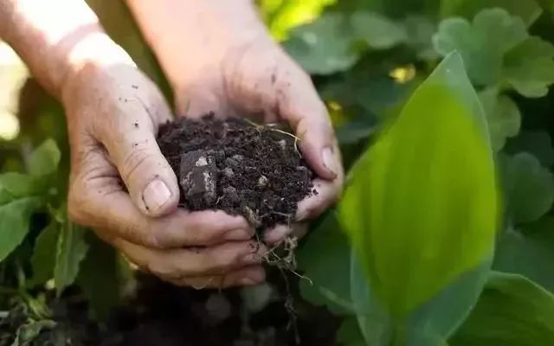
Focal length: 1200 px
<question>What would a ruler say the pile of dark soil near 237,169 is, lengthwise?</question>
<answer>3.9 inches</answer>
<question>check: width of the green leaf near 425,194 < 7 inches?</question>
<answer>Yes</answer>
